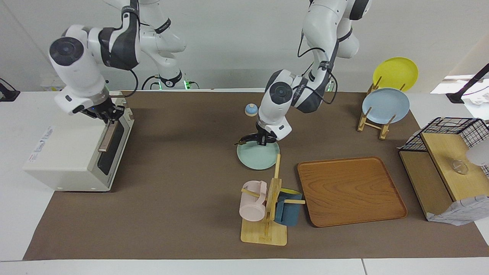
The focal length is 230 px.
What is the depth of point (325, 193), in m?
0.916
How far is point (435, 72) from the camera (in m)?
1.991
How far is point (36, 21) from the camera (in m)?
1.498
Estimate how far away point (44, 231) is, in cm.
81.9
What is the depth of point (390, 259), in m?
0.793
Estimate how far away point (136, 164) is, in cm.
98.3
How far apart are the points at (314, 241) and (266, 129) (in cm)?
42.5
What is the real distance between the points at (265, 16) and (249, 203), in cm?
132.3
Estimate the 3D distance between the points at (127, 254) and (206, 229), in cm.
26.7
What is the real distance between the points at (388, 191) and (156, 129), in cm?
102.2
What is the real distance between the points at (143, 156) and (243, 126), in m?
0.465
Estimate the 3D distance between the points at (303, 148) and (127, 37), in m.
0.781
